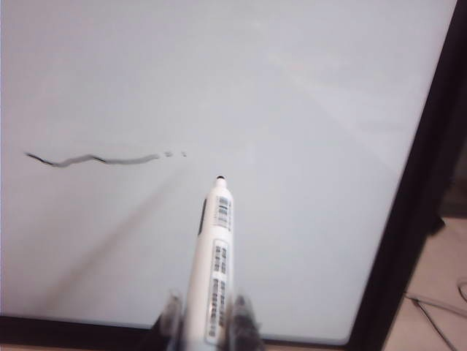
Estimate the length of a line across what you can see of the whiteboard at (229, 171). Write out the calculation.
Actual size: about 37.1 cm
Endpoints: (5, 171), (402, 171)
Size in the image = 402 - 5 = 397 px
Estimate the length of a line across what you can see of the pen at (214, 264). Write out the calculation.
Actual size: about 1.3 cm
Endpoints: (193, 261), (233, 267)
Size in the image = sqrt((233 - 193)^2 + (267 - 261)^2) = 40 px
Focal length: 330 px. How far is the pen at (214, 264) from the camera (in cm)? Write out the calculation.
Distance from the camera = focal length * actual size / size in the image = 330 * 1.3 / 40 = 10.7 cm
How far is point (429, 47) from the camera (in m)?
0.265
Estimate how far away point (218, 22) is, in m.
0.262
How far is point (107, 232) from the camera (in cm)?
33.9
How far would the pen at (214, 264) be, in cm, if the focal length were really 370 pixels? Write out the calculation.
Distance from the camera = focal length * actual size / size in the image = 370 * 1.3 / 40 = 12.0 cm
